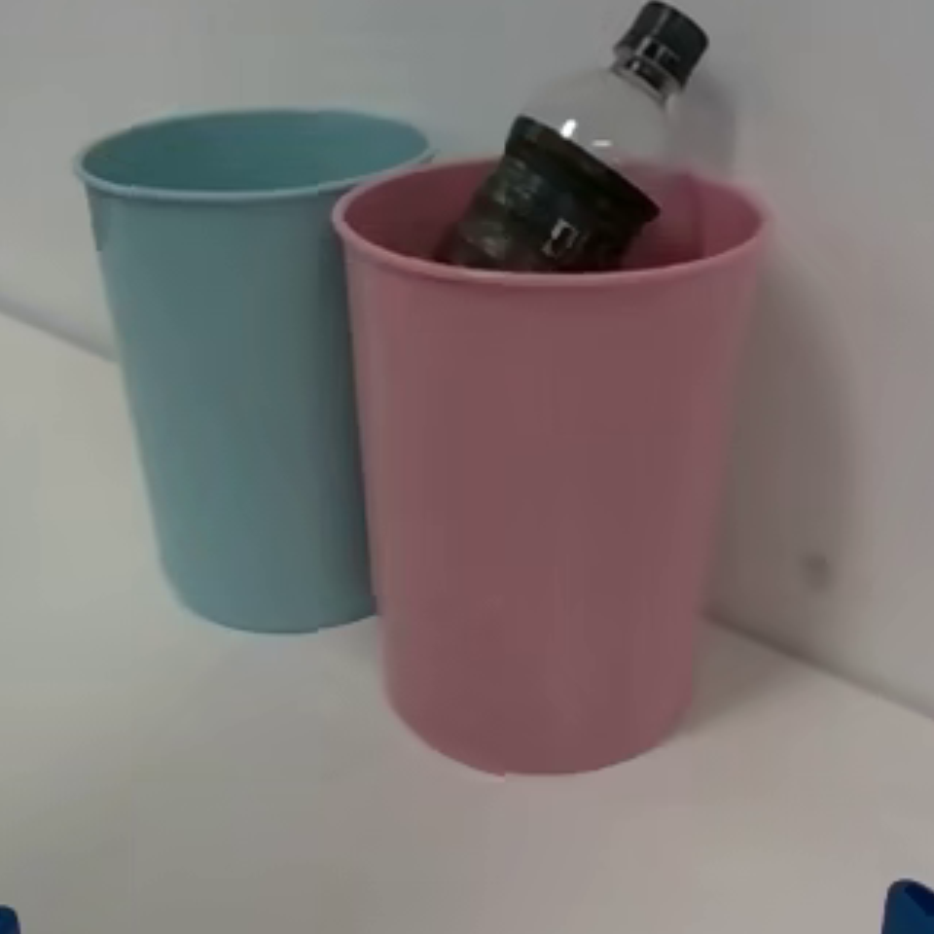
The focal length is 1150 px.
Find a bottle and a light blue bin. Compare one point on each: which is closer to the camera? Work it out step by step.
Bottle: at (558, 182), depth ≈ 43.7 cm
Light blue bin: at (226, 287), depth ≈ 48.1 cm
Comparison: 43.7 < 48.1
Answer: bottle
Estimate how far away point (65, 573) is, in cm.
63.9
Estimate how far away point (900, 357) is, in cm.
47.1
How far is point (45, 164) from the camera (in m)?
0.839
